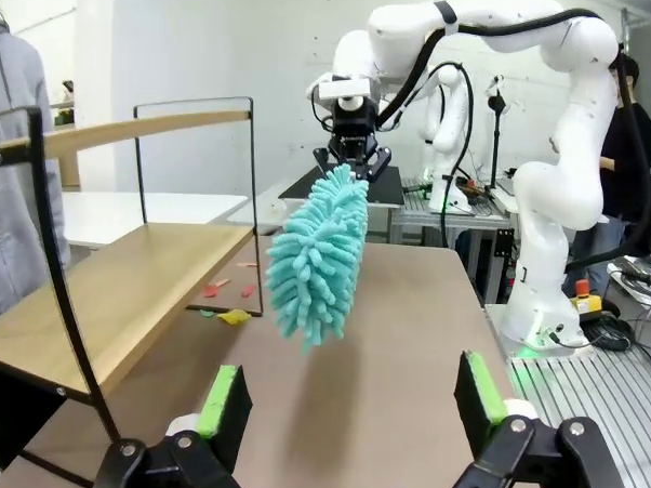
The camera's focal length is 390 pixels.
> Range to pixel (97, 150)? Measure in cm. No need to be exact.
I'd estimate 178 centimeters.
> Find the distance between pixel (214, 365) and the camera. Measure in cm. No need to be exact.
Depth: 52 centimeters.
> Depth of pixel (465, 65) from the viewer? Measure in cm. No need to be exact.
307 centimeters.
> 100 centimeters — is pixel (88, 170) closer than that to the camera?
No
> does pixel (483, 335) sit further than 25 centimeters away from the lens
Yes
